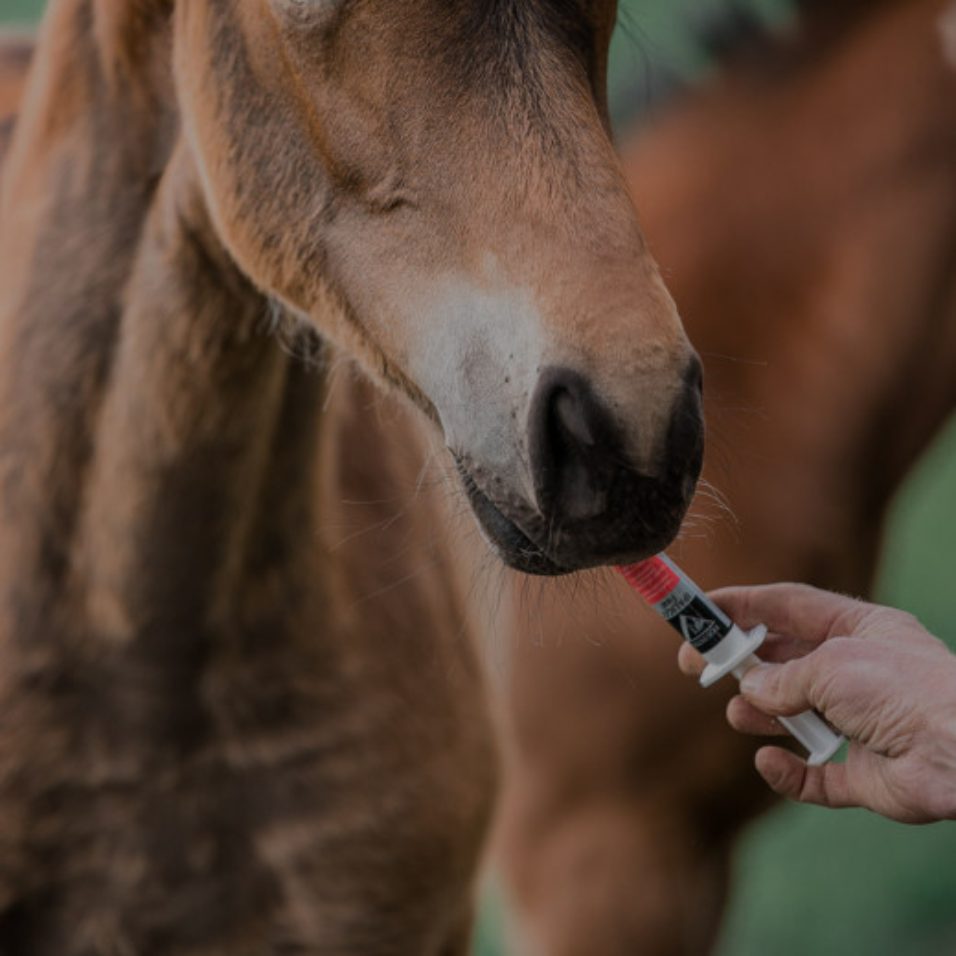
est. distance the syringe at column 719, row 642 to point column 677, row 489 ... 4.8 in.
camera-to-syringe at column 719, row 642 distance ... 40.3 in.
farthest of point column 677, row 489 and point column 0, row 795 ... Point column 0, row 795.
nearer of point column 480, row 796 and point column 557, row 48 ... Point column 557, row 48.
